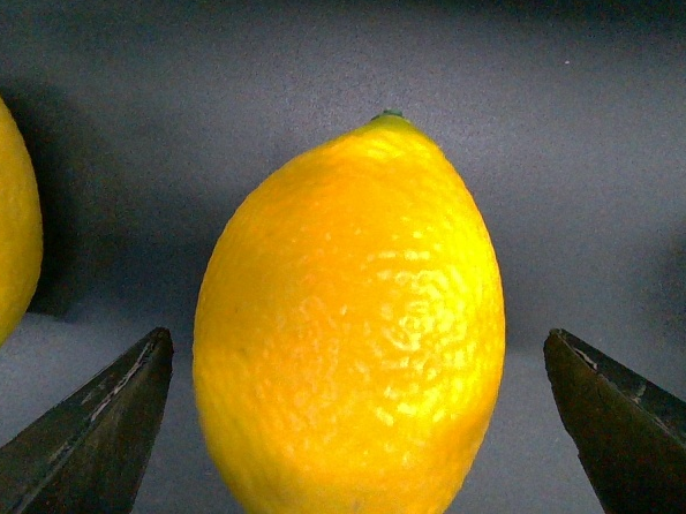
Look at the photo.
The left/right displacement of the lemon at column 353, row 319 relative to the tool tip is 0.1 inches to the left.
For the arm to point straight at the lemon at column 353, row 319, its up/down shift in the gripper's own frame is 1.0 inches up.
